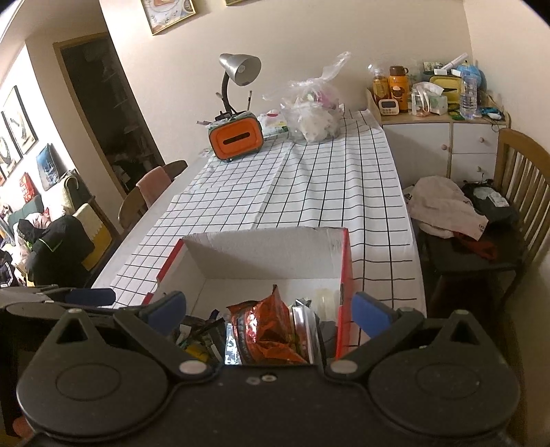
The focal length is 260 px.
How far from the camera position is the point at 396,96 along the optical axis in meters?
0.801

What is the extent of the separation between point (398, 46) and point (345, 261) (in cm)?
114.0

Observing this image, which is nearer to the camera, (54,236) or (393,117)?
(393,117)

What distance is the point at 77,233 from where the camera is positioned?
1567 millimetres

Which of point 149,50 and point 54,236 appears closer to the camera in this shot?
point 149,50

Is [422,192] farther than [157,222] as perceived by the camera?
Yes

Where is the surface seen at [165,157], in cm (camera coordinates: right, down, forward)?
(-67.2, -49.4, 149.8)

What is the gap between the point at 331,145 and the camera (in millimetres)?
799

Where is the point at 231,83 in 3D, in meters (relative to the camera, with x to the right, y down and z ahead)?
(-0.196, -0.767, 1.130)

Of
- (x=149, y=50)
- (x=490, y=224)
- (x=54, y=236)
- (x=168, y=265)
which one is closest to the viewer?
(x=168, y=265)

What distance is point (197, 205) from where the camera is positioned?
2.408 feet

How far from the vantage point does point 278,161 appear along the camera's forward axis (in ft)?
2.656

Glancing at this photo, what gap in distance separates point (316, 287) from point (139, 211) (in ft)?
2.872

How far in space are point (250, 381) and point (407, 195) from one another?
39.20 inches

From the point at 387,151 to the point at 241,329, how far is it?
666 mm

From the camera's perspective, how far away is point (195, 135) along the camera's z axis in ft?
4.452

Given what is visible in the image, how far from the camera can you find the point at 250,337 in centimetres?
23.3

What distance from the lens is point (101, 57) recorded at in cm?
209.8

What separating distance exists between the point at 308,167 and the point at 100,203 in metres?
2.072

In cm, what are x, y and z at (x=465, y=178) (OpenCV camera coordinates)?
(82.2, -23.3, 82.6)

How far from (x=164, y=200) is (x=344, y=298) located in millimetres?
765

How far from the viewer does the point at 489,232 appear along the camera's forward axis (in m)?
0.664

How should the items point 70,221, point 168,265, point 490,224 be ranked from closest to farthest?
1. point 168,265
2. point 490,224
3. point 70,221
